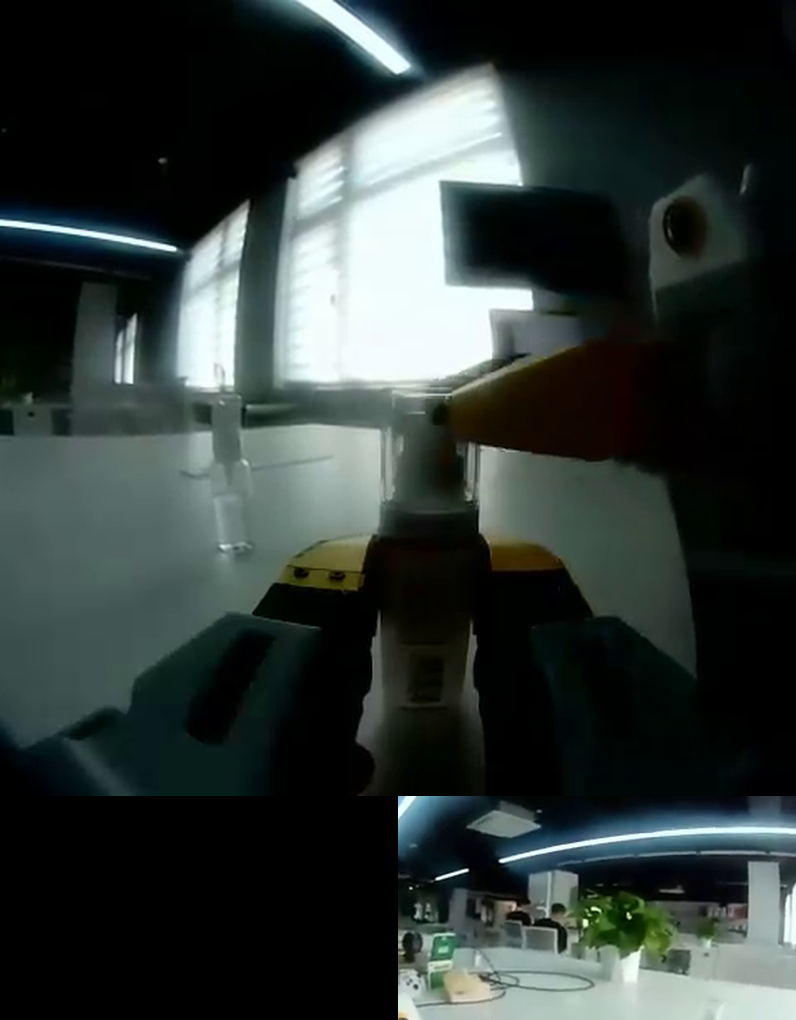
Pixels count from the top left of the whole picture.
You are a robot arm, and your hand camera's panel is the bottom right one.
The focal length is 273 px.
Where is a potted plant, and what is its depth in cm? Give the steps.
Pixel: (626, 929)
Edges: (597, 948), (659, 908)
Size in pixels = sqrt((659 - 597)^2 + (948 - 908)^2) = 74 px
Physical size ≈ 24.8 cm
Depth = focal length * physical size / size in pixels = 273 * 24.8 / 74 = 91.5 cm
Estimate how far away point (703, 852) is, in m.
4.390
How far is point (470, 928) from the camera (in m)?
5.323
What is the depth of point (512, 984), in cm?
80.3
